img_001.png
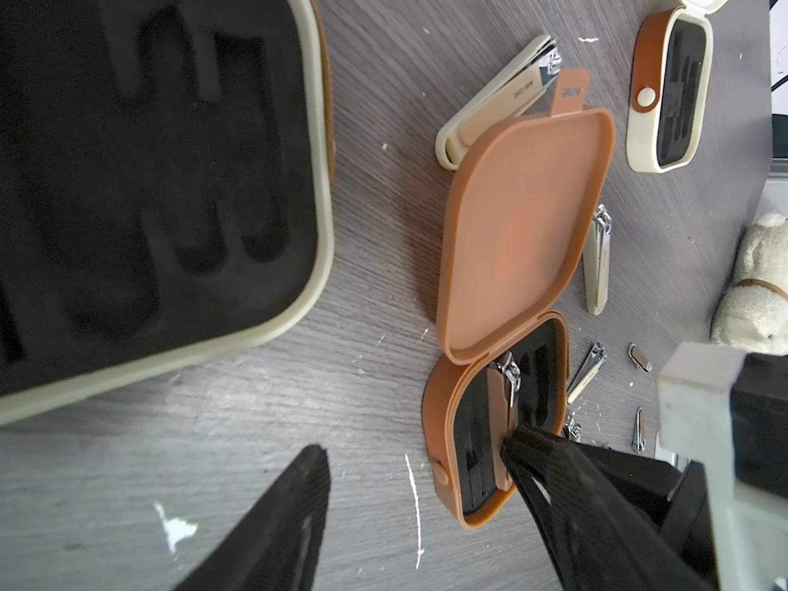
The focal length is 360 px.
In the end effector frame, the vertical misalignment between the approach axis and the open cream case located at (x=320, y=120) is 8 centimeters up.
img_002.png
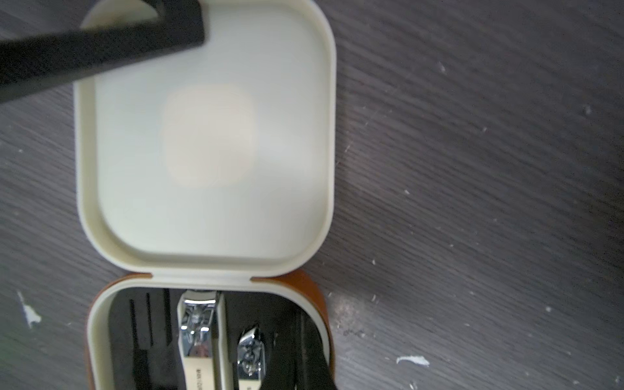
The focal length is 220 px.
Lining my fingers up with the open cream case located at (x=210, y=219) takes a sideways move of 4 centimeters to the left.
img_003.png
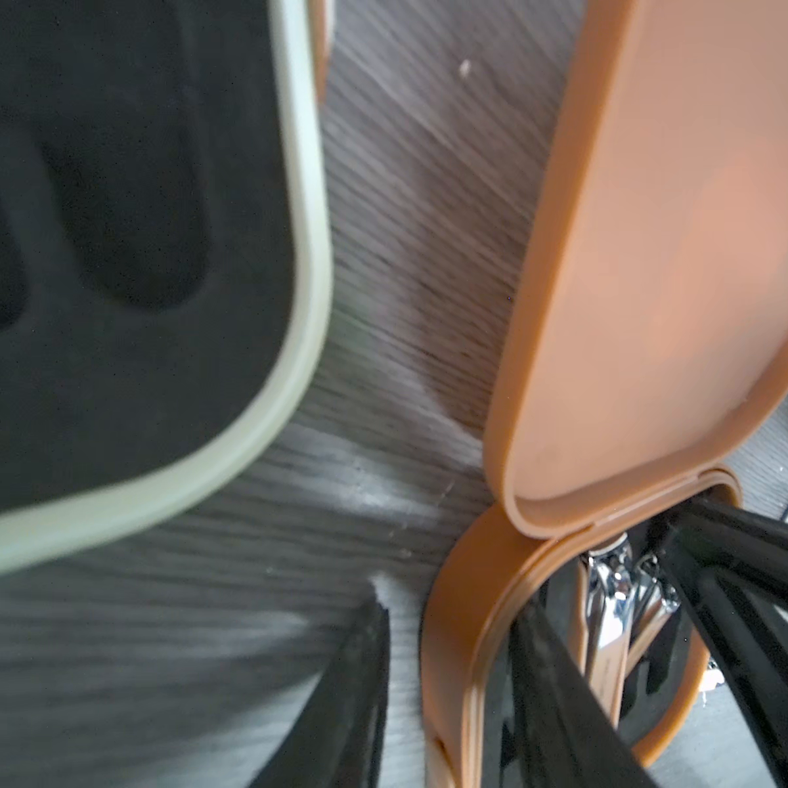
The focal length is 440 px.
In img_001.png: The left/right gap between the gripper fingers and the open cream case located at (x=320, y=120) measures 3 centimeters to the left.
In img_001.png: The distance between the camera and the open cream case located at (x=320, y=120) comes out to 10 centimeters.
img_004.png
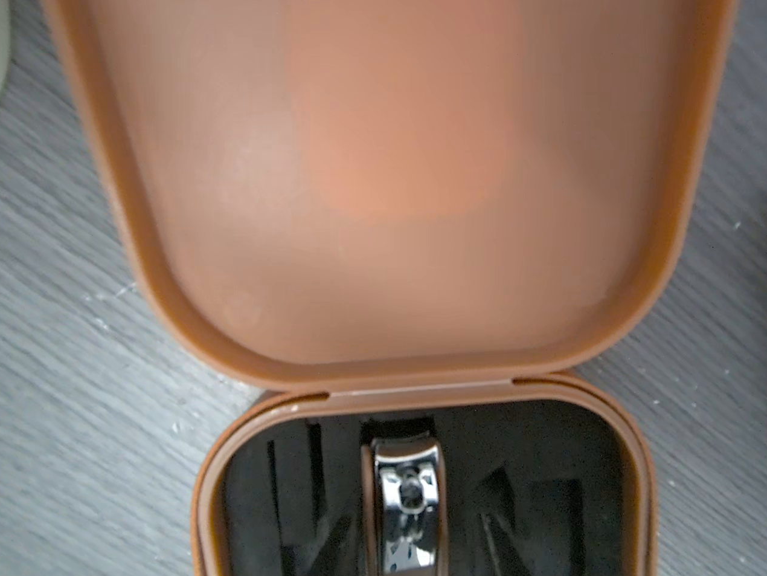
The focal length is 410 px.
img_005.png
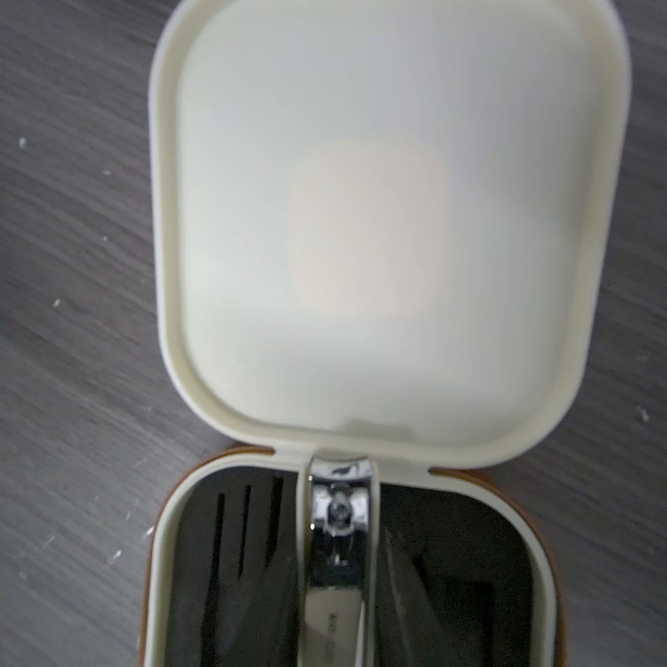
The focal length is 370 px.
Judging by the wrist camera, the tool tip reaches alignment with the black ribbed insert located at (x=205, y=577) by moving down.
